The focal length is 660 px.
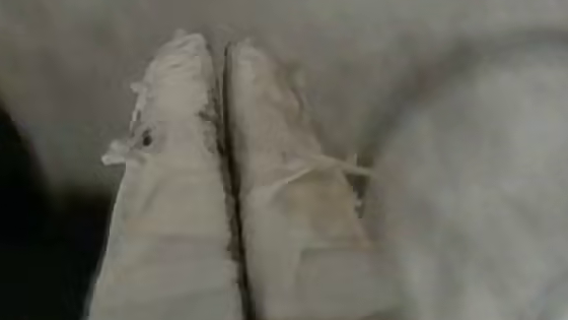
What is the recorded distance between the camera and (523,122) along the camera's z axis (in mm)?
460

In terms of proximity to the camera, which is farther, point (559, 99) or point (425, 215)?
point (425, 215)

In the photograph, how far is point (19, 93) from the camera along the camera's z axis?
0.498 metres

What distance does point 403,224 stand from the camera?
0.524 metres

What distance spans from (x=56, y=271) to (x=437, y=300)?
1.072ft

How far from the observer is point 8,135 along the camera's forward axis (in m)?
0.507

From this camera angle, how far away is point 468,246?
1.738 ft

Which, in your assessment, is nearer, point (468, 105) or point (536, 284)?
point (468, 105)

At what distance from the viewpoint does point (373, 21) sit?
428 millimetres

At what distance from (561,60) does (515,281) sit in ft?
0.628

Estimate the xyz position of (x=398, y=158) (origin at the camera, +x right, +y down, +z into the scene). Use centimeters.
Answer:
(7.8, -0.2, 48.9)

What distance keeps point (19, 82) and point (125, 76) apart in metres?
0.093

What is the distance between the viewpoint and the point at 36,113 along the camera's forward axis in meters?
0.508

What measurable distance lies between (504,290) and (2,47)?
1.421ft

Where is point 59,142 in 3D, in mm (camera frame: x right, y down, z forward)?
(-187, -14, 522)

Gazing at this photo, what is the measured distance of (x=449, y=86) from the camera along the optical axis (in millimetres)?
450

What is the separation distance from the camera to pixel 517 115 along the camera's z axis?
0.457 m

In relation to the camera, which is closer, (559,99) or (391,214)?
(559,99)

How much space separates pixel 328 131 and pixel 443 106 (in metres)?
0.079

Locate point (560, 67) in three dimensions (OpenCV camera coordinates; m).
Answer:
(0.166, -0.058, 0.433)

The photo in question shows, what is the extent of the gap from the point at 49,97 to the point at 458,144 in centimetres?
30.6
